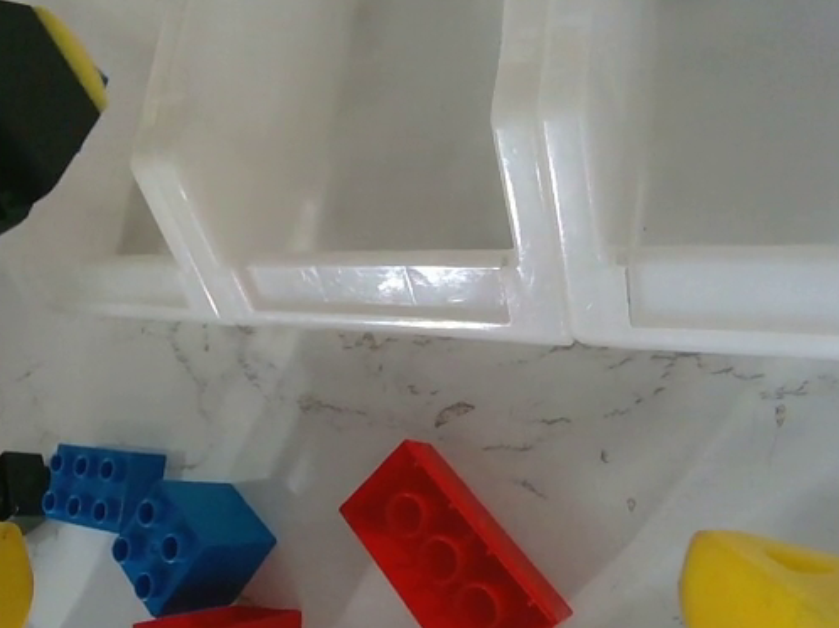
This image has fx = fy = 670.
**Want the small black brick located at [7, 487] closer to the image centre? Push it from which side, right or left?**
left

**If the camera were focused on the small black brick located at [7, 487], would switching to the long red brick located at [462, 571] mean focusing farther away?**
no

**If the gripper closed right now aiming at the blue block located at [204, 541], on which side of the blue block located at [204, 541], from the camera's view, would the gripper close, left or right?**
right

**Would the small black brick located at [7, 487] mostly fit inside a crop of the image's right half?**
no

**After the long red brick located at [462, 571] and the blue block located at [204, 541] trade places, the long red brick located at [462, 571] ends up on which side of where it started in the image, right or left?**
left

**If the camera fired its flash, would the long red brick located at [462, 571] catch less of that light than the small black brick located at [7, 487]?**
no

